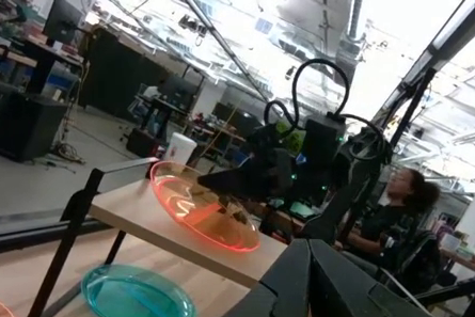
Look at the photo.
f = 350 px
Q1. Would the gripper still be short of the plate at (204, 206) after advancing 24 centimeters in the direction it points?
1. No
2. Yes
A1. 2.

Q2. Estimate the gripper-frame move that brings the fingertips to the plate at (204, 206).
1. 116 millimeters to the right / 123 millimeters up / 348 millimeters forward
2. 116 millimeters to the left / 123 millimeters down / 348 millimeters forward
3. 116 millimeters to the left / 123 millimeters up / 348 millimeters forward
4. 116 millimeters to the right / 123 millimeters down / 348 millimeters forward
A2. 2.

